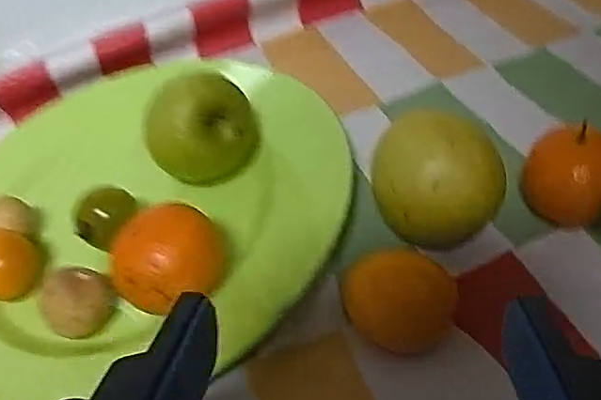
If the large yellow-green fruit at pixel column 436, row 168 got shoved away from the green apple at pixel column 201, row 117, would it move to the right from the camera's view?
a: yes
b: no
a: yes
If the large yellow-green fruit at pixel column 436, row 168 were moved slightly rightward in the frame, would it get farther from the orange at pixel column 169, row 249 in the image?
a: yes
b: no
a: yes
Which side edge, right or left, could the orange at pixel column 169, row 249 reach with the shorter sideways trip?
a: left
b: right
a: left
